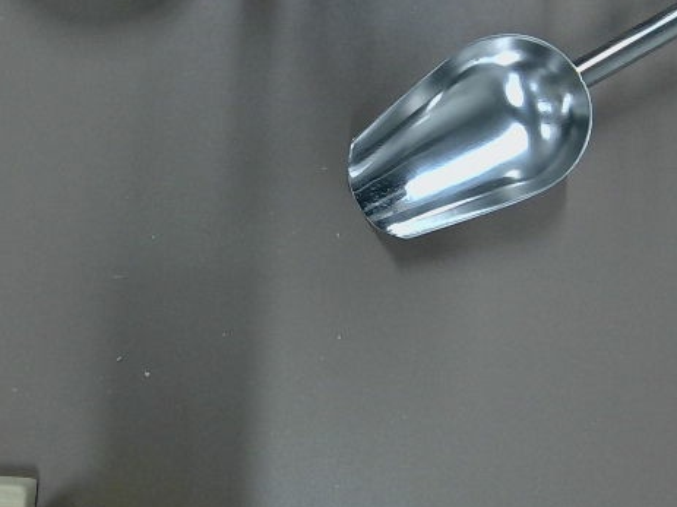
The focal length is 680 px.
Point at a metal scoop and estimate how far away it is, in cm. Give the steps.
Position in the image: (493, 126)
Opposite edges: (511, 35), (571, 170)
Apparent span = √((571 - 511)² + (170 - 35)²) = 148 px
Actual span ≈ 8.8 cm
Depth = focal length · actual span / apparent span = 680 · 8.8 / 148 = 40.4 cm
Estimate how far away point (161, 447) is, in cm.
40.5
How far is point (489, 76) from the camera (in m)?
0.406
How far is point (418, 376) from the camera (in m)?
0.413
